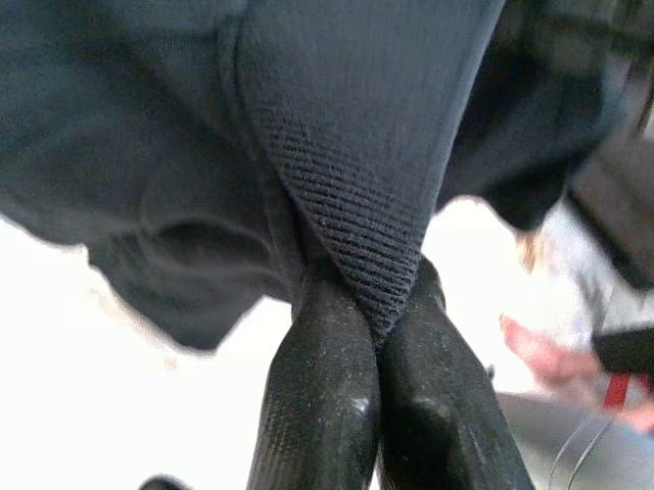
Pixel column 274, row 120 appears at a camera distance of 0.074 m.
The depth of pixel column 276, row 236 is 0.088 m.
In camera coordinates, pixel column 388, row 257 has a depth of 0.066 m.
